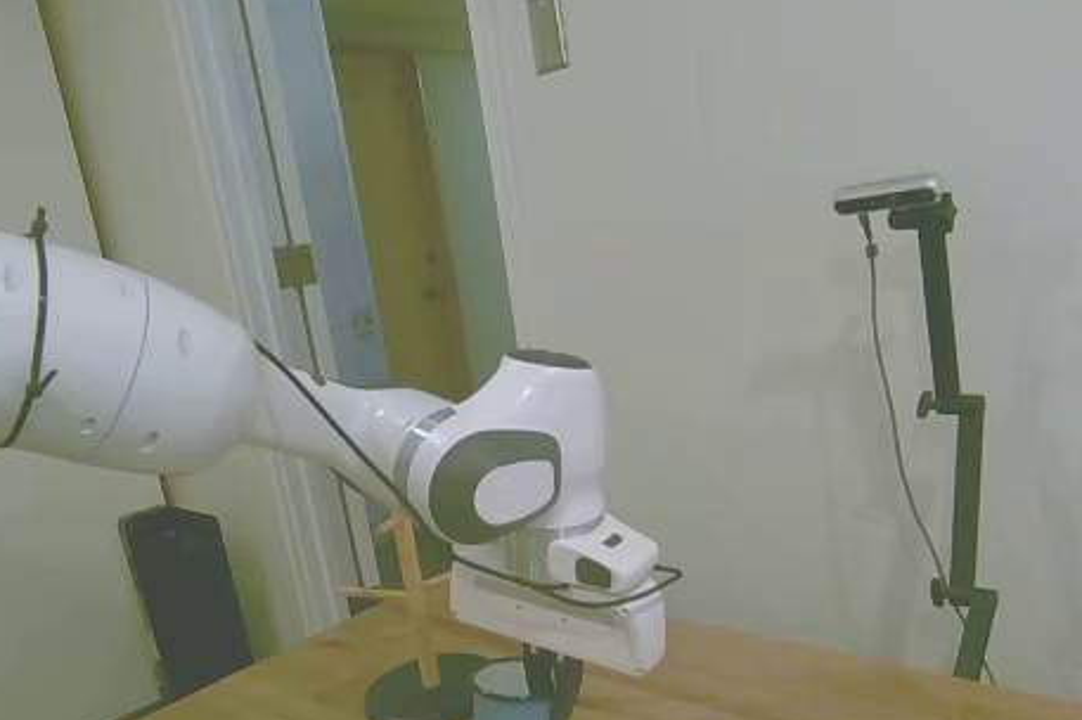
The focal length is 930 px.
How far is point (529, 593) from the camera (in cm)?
78.8
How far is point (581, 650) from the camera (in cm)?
77.3
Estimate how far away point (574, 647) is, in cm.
77.6
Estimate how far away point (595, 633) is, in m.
0.76
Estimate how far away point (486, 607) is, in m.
0.81
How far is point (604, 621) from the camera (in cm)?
75.4
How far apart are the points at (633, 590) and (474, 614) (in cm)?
16.7
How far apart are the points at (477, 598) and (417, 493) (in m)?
0.19
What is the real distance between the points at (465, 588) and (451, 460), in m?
0.21
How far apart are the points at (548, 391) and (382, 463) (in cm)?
13.2
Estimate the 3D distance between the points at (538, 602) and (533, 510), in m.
0.14
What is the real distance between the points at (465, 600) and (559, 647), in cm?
10.0
